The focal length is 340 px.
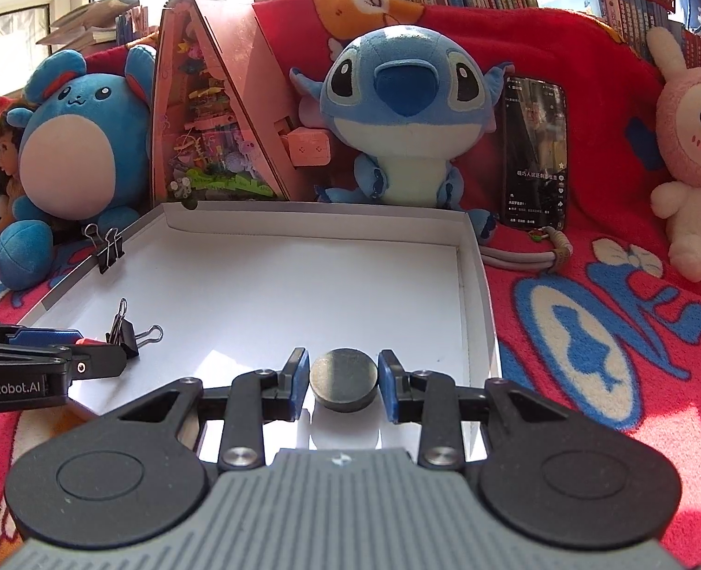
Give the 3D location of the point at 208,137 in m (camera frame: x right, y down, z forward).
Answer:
(-0.135, -0.141, 0.290)

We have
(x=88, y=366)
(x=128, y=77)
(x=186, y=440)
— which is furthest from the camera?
(x=128, y=77)

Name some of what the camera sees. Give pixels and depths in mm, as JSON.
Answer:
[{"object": "dark disc", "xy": [345, 380], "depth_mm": 167}]

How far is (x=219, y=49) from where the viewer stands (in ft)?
0.725

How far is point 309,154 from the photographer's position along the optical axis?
297 mm

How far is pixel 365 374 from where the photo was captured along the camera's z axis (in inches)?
6.62

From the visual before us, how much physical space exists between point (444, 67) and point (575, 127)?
186 millimetres

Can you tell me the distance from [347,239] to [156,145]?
21.5 cm

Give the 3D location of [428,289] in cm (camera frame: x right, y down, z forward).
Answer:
(5.4, 0.3, 23.6)

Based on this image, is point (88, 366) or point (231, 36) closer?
point (88, 366)

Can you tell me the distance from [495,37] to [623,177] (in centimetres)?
21.0

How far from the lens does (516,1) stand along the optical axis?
27.6 cm

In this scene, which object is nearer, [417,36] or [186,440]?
[186,440]

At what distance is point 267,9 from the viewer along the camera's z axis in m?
0.293

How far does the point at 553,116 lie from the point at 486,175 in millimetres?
103

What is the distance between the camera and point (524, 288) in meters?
0.234

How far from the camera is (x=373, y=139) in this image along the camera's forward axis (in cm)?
25.4

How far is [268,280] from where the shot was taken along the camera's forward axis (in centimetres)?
25.0
